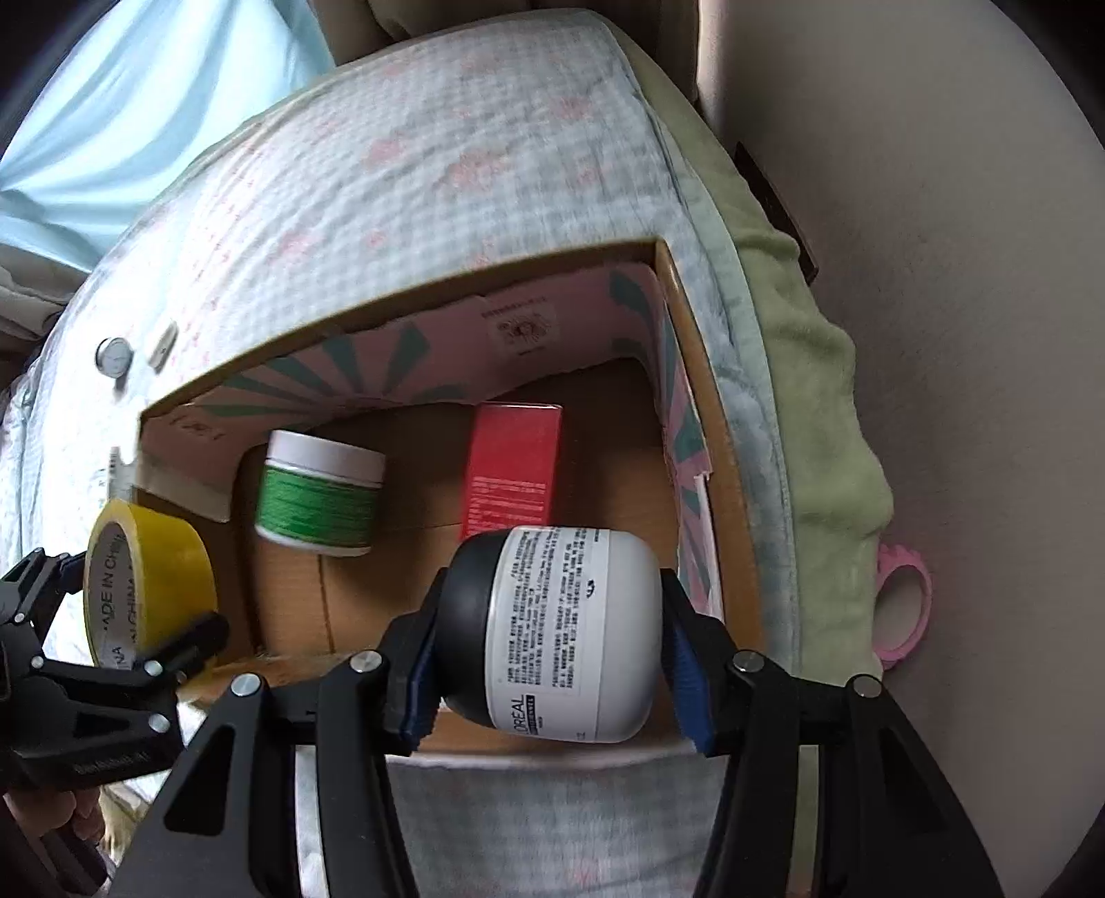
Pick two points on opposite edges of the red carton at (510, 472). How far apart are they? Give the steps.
Actual span ≈ 4.2 cm
Edges: (465, 468), (556, 476)
Apparent span = √((556 - 465)² + (476 - 468)²) = 91 px
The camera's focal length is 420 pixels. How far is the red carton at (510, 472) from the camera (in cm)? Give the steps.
Depth = focal length × actual span / apparent span = 420 × 4.2 / 91 = 19.4 cm
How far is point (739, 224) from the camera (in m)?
0.234
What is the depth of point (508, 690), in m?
0.081
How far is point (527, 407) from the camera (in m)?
0.186
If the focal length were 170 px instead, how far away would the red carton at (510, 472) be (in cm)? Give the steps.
Depth = focal length × actual span / apparent span = 170 × 4.2 / 91 = 7.8 cm
